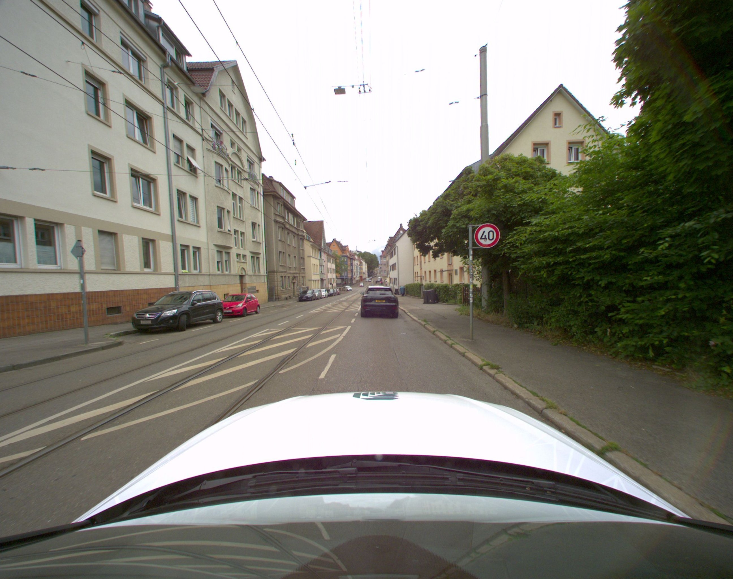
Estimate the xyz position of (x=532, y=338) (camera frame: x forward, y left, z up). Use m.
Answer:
(6.84, -4.01, -1.25)

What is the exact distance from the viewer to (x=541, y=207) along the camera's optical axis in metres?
6.88

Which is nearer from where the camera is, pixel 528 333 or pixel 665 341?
pixel 665 341

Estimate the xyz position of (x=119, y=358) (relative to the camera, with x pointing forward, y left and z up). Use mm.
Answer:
(6868, 6307, -1741)

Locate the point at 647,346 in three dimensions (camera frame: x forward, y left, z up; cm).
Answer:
(467, -469, -99)

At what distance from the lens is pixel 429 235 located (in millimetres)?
11332

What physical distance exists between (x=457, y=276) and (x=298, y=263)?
29.2 m

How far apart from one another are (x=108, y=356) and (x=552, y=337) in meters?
11.1

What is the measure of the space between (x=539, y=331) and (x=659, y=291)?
3.63m

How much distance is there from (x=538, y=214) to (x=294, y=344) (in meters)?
7.28

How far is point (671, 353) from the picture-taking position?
3942 millimetres

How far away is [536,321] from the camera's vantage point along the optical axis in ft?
24.2

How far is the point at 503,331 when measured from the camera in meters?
8.00

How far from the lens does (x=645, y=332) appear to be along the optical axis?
165 inches

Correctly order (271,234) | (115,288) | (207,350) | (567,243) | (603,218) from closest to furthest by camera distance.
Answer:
1. (603,218)
2. (567,243)
3. (207,350)
4. (115,288)
5. (271,234)

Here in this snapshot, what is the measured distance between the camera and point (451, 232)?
25.7 ft

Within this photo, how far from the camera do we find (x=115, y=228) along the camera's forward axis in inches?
495

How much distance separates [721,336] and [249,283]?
27633 millimetres

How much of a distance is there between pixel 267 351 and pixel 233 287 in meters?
18.5

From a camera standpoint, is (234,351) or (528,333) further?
(528,333)

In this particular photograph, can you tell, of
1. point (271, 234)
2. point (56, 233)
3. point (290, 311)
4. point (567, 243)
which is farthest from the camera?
point (271, 234)

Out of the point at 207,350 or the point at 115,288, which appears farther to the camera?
the point at 115,288

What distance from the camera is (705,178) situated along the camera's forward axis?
3046 mm
